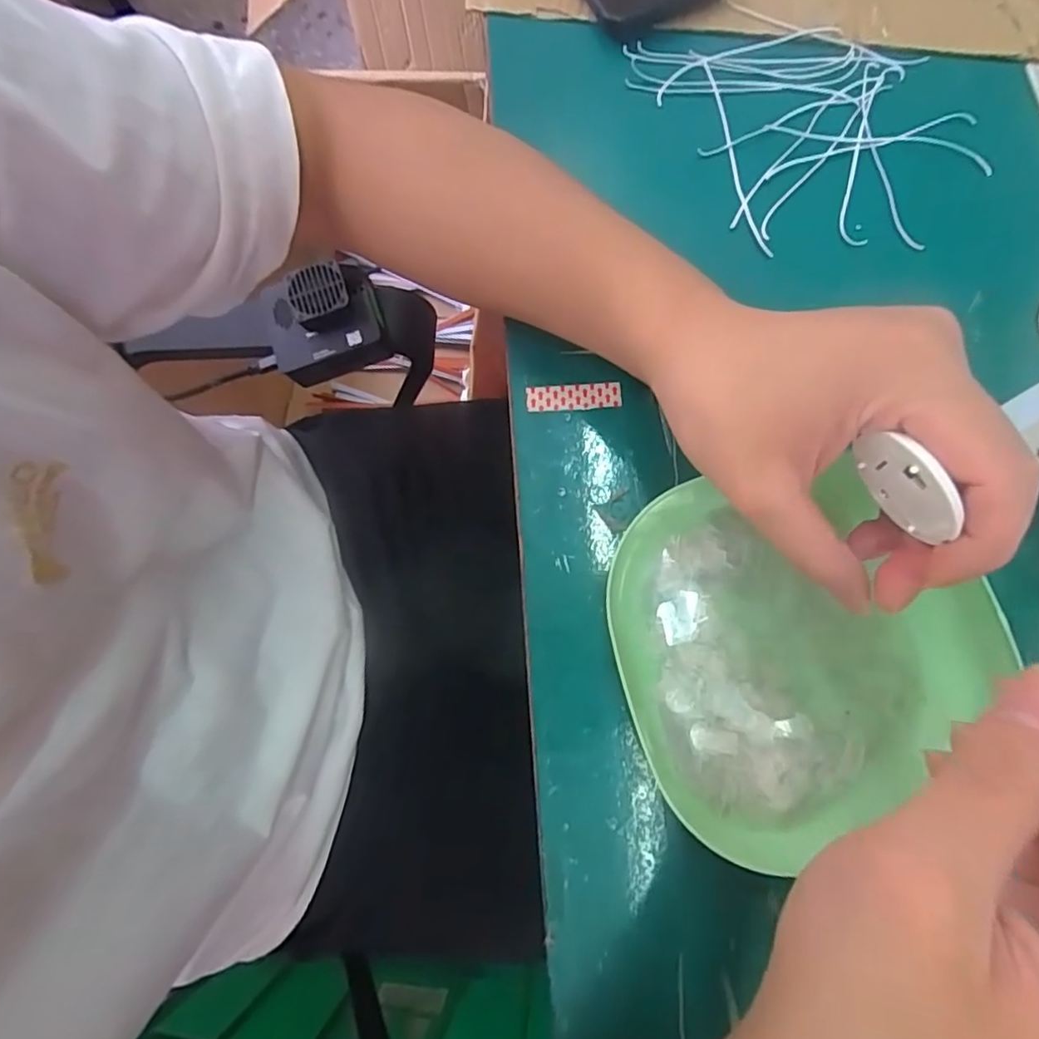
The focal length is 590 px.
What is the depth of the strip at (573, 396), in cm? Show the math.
Endpoints: (525, 400), (621, 394)
Actual size ≈ 4.5 cm
Apparent size = √((621 - 525)² + (400 - 394)²) = 96 px
Distance from the camera = focal length · actual size / apparent size = 590 · 4.5 / 96 = 27.7 cm
